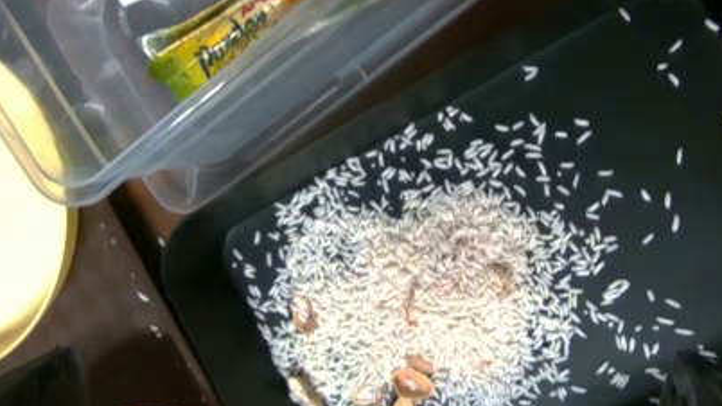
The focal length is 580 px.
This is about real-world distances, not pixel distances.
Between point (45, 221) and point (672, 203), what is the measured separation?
312 millimetres

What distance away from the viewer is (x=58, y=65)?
272 mm

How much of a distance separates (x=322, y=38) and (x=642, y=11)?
0.141 meters

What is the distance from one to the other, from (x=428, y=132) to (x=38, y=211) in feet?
0.709

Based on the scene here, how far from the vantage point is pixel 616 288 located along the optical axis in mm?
252

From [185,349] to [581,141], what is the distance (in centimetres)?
22.0

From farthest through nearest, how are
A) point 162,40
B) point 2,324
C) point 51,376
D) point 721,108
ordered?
point 2,324 → point 162,40 → point 721,108 → point 51,376

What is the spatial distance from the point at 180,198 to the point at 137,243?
3.9cm

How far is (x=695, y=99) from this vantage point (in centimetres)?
23.9

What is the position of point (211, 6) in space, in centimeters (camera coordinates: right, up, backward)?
(-7.0, 9.2, -27.1)

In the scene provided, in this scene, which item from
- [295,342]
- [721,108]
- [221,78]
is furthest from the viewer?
[295,342]

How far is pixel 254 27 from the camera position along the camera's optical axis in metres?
0.264

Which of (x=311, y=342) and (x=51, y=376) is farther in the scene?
(x=311, y=342)

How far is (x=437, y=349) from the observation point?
10.73 inches

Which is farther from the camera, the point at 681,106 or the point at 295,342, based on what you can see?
the point at 295,342

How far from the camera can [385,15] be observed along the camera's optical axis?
230 millimetres

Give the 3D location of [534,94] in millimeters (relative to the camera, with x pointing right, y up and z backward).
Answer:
(76, 48, -255)

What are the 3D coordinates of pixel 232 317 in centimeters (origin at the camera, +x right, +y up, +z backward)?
(-6.3, -5.6, -28.9)

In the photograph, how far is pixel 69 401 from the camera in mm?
92

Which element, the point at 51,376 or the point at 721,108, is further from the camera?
the point at 721,108

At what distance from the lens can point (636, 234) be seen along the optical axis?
9.78 inches

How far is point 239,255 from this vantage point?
0.295m

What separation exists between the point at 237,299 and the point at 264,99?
111 millimetres
